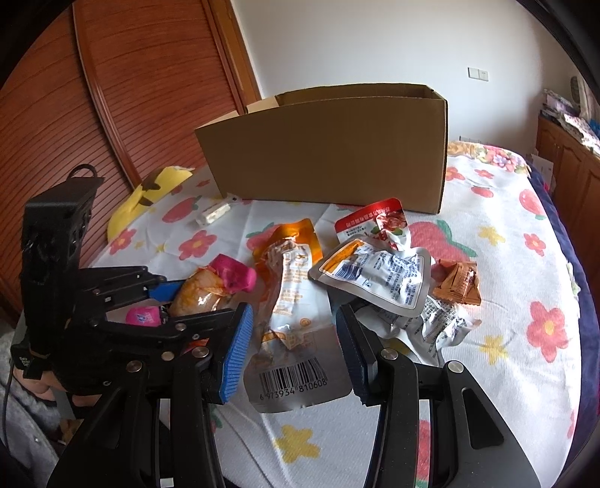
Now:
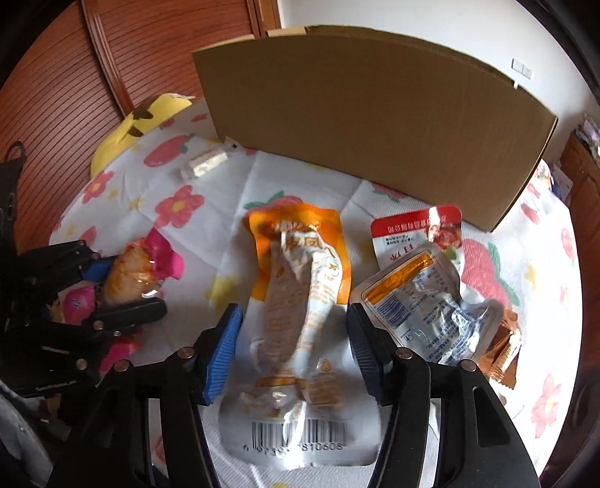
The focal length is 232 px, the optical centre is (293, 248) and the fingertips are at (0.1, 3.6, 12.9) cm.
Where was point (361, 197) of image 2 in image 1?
[328, 215]
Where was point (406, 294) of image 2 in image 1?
[354, 258]
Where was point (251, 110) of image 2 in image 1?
[244, 169]
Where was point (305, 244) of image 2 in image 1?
[281, 251]
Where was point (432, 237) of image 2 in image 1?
[381, 224]
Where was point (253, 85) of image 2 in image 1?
[243, 151]
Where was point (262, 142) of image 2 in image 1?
[255, 192]
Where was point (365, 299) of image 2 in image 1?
[323, 270]
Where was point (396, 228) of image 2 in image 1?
[351, 223]
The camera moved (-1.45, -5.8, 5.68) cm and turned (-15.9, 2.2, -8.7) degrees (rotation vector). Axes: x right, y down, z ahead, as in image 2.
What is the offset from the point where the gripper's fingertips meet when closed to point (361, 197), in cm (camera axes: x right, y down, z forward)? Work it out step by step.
In image 1: (328, 215)
Lens distortion: small
Corrected for the turn = (328, 215) rotated by (15.9, -2.2, 8.7) degrees = (331, 151)
Parallax in y = 151 - 197 = -46 px
Pixels from centre = 151 - 248 = -97 px
Depth = (focal length · move down - pixels from centre · move ahead) / parallax = (232 · (-5.8) - (-97) · 5.68) / (-46) = (-1345.6 - (-550.96)) / (-46) = -794.64 / (-46) = 17.3 cm
Right of the camera ≈ 5.3 cm
Down from the camera ≈ -4.0 cm
Offset = (right, down, depth) - fingertips = (5.3, -4.0, 17.3) - (0.1, 3.6, 12.9) = (5.2, -7.6, 4.4) cm
Between the fingers? no
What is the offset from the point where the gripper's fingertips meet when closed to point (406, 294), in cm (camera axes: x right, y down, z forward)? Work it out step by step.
In image 1: (354, 258)
Lens distortion: noticeable, but triangulation still works here
Corrected for the turn = (354, 258) rotated by (15.9, -2.2, 8.7) degrees = (348, 202)
Parallax in y = 202 - 294 = -92 px
Pixels from centre = 202 - 248 = -46 px
Depth = (focal length · move down - pixels from centre · move ahead) / parallax = (232 · (-5.8) - (-46) · 5.68) / (-92) = (-1345.6 - (-261.28)) / (-92) = -1084.32 / (-92) = 11.8 cm
Right of the camera ≈ 6.4 cm
Down from the camera ≈ 2.5 cm
Offset = (right, down, depth) - fingertips = (6.4, 2.5, 11.8) - (0.1, 3.6, 12.9) = (6.3, -1.1, -1.1) cm
Between the fingers? no
